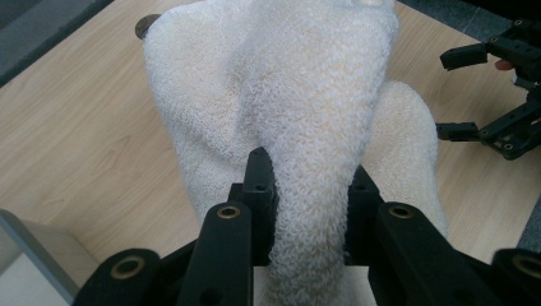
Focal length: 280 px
From the viewpoint of this photo, pixel [171, 231] is 29.3 cm away.
Between pixel [226, 147] and pixel [166, 205], the one closer to the camera is pixel [226, 147].
Measured in 3D, the distance from pixel [226, 147] to pixel [47, 284] is 29.8 cm.
Looking through the camera, pixel [87, 124] is about 33.8 cm away.
The camera is separated from pixel [323, 211] by 7.7 cm.
The distance between the lens and pixel [47, 284] is 27.4 cm.
From pixel [323, 211] to pixel [171, 231] it is 25.6 cm.
